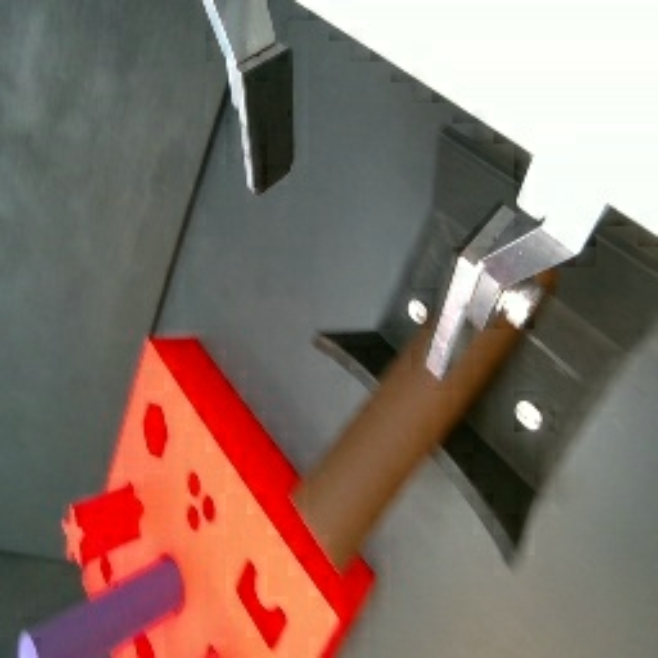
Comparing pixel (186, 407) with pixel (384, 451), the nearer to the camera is pixel (384, 451).
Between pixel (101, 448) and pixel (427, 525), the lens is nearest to pixel (427, 525).
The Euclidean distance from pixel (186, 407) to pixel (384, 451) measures 192 mm.
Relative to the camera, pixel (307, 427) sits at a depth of 310 mm.
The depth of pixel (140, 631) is 293 mm.
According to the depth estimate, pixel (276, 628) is 283 mm from the camera.
